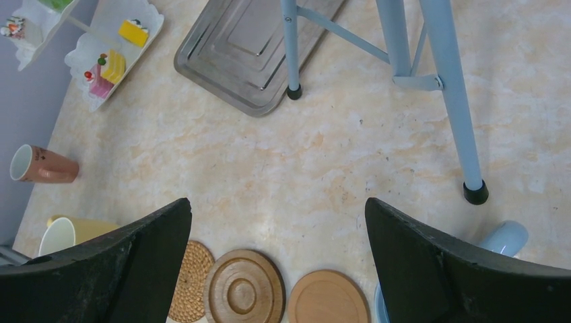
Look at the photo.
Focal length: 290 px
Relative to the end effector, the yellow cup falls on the left.
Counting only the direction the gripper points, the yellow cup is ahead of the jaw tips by 0.111 m.
